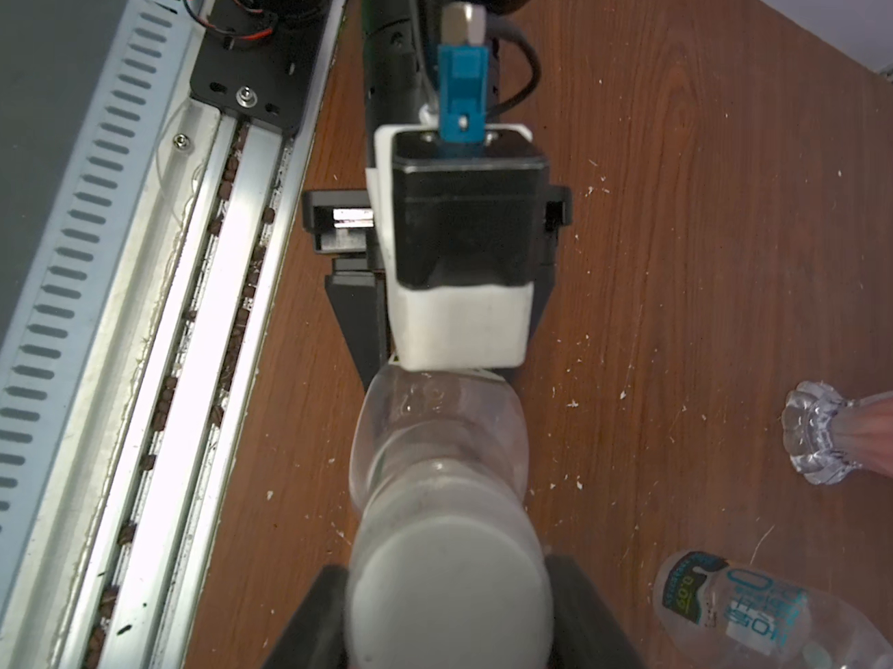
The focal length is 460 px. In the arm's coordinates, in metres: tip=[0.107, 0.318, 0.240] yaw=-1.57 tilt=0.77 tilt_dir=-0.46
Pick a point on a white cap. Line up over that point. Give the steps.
White cap: at (449, 621)
Spot straight below the gripper: (430, 586)
Gap right in the image: about -0.003 m
Gap up in the image: about -0.001 m
Image right, in the arm's axes = (cos(yaw), sin(yaw)) = (cos(-1.57), sin(-1.57)) = (0.001, -1.000)
Image up, in the arm's axes = (-sin(yaw), cos(yaw)) = (1.000, 0.001)
Move = gap right * image right + gap up * image up = -0.003 * (0.001, -1.000) + (-0.001) * (1.000, 0.001) = (-0.001, 0.003) m
New position = tip + move = (0.107, 0.318) + (-0.001, 0.003) = (0.106, 0.321) m
Length of the move = sqrt((-0.001)^2 + 0.003^2) = 0.003 m
Already lined up (within 0.02 m)? 0.003 < 0.02, so yes
